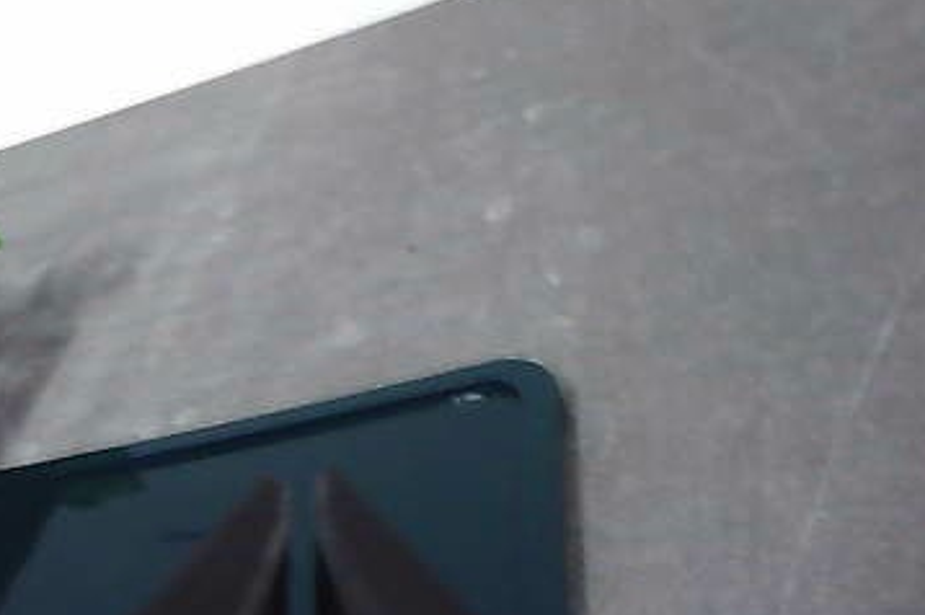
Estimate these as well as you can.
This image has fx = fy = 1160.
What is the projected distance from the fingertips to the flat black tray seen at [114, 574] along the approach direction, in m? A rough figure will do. 0.23 m
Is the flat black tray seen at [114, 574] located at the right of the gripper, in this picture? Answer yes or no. no
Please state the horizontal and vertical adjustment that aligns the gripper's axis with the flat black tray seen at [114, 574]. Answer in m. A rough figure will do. 0.06 m to the left, 0.19 m down
